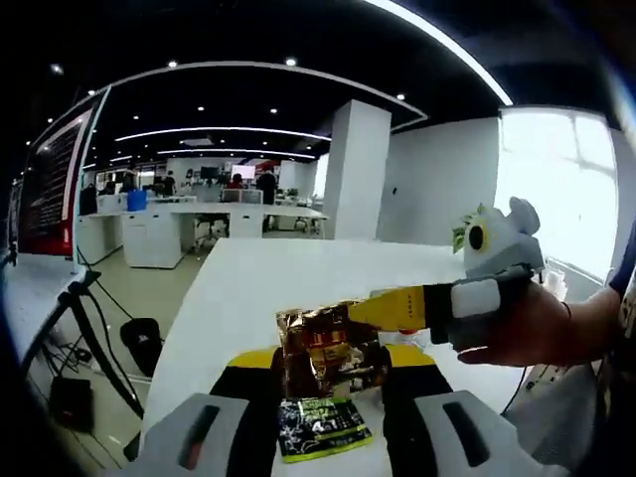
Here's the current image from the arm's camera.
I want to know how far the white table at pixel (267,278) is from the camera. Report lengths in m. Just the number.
0.65

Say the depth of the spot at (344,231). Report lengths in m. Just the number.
2.99

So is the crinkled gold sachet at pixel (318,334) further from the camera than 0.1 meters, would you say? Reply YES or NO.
YES

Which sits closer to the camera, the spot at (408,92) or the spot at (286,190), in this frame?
spot at (408,92)

